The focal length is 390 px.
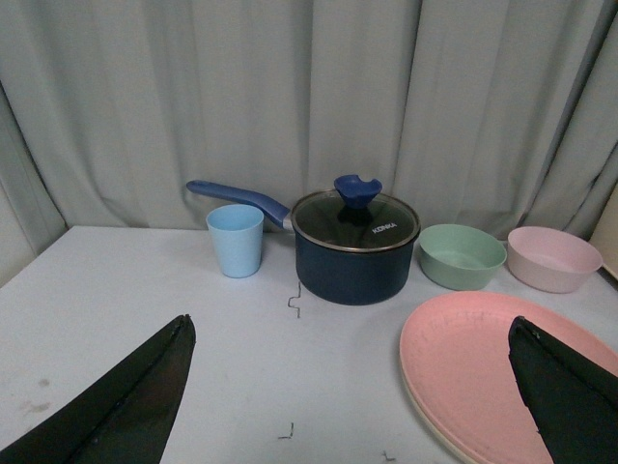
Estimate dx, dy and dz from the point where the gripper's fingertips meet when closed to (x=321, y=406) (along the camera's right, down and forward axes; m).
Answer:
(0.003, 0.141, 0.267)

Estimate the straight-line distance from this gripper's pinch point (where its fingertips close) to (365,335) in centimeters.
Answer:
36.5

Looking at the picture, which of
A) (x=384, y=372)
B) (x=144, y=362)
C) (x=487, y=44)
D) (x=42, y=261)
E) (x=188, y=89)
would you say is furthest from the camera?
(x=42, y=261)

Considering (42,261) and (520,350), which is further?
(42,261)

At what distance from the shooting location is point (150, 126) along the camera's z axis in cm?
52.5

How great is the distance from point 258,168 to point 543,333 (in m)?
0.51

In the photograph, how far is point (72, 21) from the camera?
1.539 feet

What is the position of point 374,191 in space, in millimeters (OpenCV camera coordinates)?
(81, -56, 476)

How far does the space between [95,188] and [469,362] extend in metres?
0.58

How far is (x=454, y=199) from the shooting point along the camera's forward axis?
23.18 inches

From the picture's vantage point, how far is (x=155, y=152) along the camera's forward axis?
0.55 metres

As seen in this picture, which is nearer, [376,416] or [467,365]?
[376,416]

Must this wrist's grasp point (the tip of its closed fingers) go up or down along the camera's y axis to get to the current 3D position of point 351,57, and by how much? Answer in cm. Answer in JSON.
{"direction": "up", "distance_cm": 24.3}

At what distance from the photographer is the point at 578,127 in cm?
51.7

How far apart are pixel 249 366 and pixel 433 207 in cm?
36.8

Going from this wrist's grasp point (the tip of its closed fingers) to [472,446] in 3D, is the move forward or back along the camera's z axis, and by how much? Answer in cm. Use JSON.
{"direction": "forward", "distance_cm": 22.7}

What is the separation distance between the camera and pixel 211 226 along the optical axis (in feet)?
1.63

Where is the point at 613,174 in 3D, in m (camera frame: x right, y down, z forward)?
(0.440, -0.091, 0.551)

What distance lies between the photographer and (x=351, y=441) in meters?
0.34

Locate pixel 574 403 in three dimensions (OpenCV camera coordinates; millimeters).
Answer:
(55, 34, 78)

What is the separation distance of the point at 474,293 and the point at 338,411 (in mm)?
220

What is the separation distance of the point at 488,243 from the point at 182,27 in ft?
1.68

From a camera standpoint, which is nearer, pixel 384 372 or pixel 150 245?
pixel 384 372

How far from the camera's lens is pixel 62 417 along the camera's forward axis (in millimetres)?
66

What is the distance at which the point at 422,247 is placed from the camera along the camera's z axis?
21.31 inches

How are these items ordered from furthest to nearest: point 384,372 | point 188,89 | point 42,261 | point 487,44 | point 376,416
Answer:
point 42,261
point 188,89
point 487,44
point 384,372
point 376,416

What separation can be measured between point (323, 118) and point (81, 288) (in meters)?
0.40
